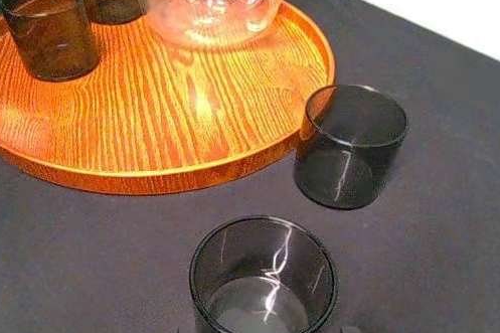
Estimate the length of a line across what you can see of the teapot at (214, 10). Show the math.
Physical size: about 12.8 cm
Endpoints: (143, 10), (277, 10)
Size in pixels = 277 - 143 = 134 px
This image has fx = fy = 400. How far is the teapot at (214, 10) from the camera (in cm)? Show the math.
Distance = focal length * physical size / size in pixels = 400 * 12.8 / 134 = 38.2 cm
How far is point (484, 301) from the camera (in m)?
0.233
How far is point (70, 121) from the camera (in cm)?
31.5
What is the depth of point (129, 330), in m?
0.213
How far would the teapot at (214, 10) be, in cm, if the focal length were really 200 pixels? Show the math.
Distance = focal length * physical size / size in pixels = 200 * 12.8 / 134 = 19.1 cm
